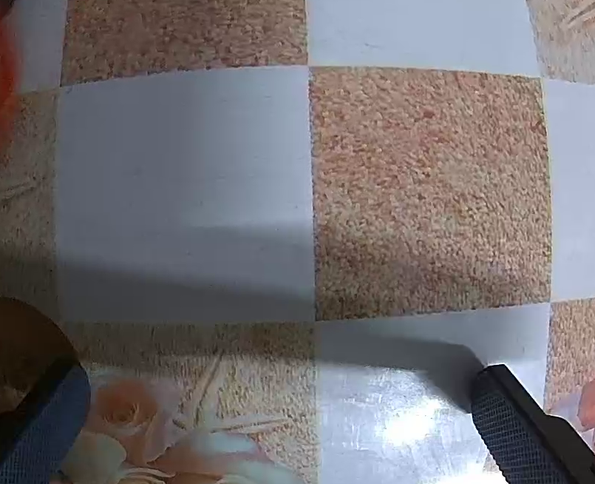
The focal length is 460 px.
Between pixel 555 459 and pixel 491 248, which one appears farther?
pixel 491 248

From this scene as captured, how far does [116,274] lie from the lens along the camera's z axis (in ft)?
0.380

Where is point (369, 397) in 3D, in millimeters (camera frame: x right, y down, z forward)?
(20, 42, 119)

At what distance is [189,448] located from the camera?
0.118 meters

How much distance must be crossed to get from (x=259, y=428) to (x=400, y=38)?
0.377ft

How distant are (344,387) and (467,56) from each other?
3.90 inches

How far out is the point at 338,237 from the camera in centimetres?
11.8

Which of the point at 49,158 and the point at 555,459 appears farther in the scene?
the point at 49,158

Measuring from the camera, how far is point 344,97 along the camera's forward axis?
11.6 centimetres

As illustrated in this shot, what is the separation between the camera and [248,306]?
117 mm

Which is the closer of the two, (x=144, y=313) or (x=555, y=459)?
(x=555, y=459)

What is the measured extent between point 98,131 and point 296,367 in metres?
0.084

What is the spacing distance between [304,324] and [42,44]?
0.112 metres

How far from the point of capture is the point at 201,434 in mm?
118

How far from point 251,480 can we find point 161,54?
12.3 centimetres

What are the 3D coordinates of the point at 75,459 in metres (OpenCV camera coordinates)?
(-0.067, 0.067, 0.116)

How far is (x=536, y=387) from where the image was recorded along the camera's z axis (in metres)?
0.121

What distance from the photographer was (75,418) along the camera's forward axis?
0.339 ft

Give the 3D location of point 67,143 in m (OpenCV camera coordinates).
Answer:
(-0.064, -0.027, 0.114)

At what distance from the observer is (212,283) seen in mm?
117
